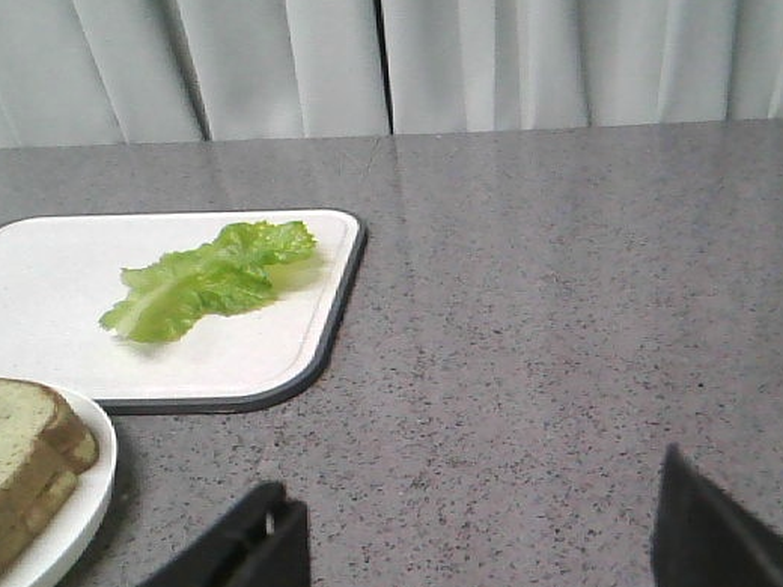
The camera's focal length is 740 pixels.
Counting everything to the gripper's left as seen by the camera, is the lettuce located at (220,277) one of the things counted? Answer: Yes.
If a scanner swept across the photo starting from its left edge, which would it reach first, the bread located at (39,446) or the lettuce located at (220,277)? Answer: The bread.
If the plate located at (56,548) were dragged vertically to the bottom of the photo, would the bottom-right quarter contain it? Answer: No.
Cropping slivers off the image's lower edge, which object is lost sooner, the bread located at (39,446) or the lettuce located at (220,277)? Answer: The bread.
